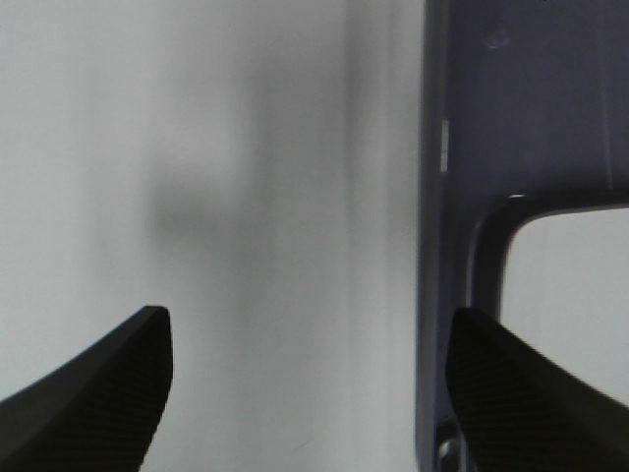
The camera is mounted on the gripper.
[request] Estimate how far the point at x=549, y=260 lies from the point at x=411, y=343 in the physical scene. Round it.
[reply] around 7 centimetres
[request] Of the point at x=311, y=78 and the point at x=411, y=343, which lies nearer to the camera?
[reply] the point at x=311, y=78
[request] Guess how far the point at x=549, y=260 is from the lens. Round it.
[reply] around 20 centimetres
[request] So how far away from us is the point at x=206, y=383 in this picture? Round it.
[reply] around 19 centimetres
[request] Looking at this photo, what's the depth of the point at x=107, y=268? Round it.
[reply] around 18 centimetres
